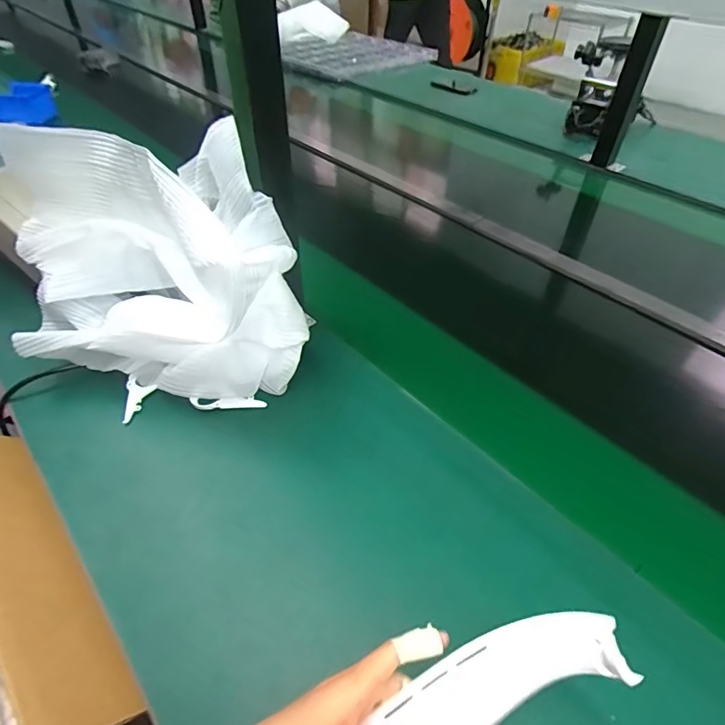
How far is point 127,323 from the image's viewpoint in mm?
534

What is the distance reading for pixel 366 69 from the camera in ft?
5.28

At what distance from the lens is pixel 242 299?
469mm

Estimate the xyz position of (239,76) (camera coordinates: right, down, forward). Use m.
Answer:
(-0.123, -0.283, 0.492)

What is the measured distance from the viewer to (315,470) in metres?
0.51

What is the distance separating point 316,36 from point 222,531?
1985mm

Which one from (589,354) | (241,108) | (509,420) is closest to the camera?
(241,108)

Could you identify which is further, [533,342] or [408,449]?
[533,342]

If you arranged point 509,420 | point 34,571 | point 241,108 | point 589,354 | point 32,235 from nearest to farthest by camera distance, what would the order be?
point 34,571 → point 241,108 → point 32,235 → point 509,420 → point 589,354

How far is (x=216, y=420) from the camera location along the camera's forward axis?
567 millimetres

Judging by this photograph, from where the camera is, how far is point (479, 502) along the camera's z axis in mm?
489

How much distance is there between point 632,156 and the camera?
4.403 ft

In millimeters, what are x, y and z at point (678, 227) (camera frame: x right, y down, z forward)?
(869, -366, 1331)

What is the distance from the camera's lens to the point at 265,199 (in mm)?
562

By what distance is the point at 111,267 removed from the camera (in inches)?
24.07

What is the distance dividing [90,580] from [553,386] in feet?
4.71

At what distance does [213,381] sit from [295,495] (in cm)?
17.8

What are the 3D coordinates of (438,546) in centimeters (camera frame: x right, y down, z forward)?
(7.7, 18.6, 46.5)

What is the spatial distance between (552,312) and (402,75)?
923 millimetres

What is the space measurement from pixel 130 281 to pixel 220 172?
7.40 inches

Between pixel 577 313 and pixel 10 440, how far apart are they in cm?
145.4

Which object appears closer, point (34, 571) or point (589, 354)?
point (34, 571)

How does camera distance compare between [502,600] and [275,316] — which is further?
[275,316]
